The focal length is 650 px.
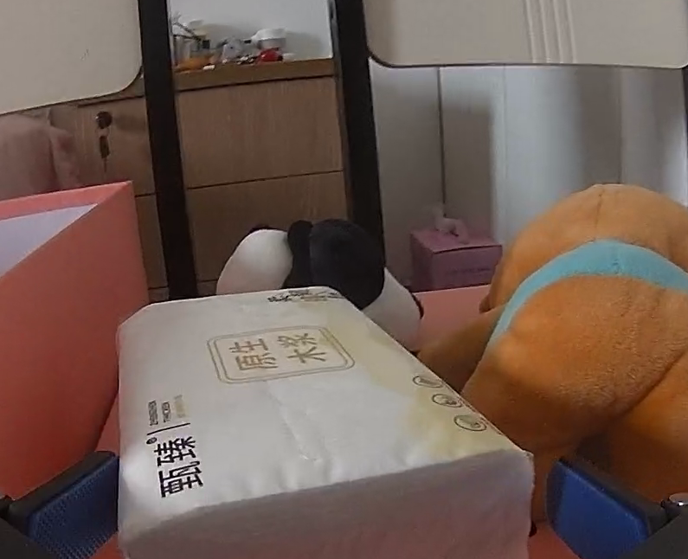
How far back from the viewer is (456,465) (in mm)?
120

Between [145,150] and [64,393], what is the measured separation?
2.268ft

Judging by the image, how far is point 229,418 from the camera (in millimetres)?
137

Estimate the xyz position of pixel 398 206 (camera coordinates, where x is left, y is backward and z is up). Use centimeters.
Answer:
(-11.5, -136.0, 15.4)

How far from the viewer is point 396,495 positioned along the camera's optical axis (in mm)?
116

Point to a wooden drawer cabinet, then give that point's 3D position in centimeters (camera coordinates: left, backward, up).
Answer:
(257, 140), at (12.0, -88.8, 19.5)

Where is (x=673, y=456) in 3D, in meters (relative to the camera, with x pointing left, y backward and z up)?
(-0.093, -0.160, -0.049)

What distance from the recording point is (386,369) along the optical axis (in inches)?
6.27

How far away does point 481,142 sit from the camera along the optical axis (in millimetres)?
1141

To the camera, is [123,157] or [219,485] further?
[123,157]

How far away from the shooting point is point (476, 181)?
1.19 meters

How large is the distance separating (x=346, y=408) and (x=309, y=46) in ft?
4.00

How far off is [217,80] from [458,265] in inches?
20.21

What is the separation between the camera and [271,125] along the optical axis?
88.5 cm

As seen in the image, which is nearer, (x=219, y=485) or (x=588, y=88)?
(x=219, y=485)

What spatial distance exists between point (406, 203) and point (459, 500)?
1.26 meters

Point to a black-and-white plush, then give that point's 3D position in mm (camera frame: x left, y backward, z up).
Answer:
(326, 266), at (7, -265, 6)

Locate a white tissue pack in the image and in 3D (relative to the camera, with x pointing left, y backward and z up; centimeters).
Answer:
(309, 417), at (0.7, -13.7, -3.0)

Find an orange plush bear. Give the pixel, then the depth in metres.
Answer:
(612,348), 0.165 metres

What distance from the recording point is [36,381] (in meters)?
0.20

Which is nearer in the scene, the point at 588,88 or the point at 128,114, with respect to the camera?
the point at 588,88
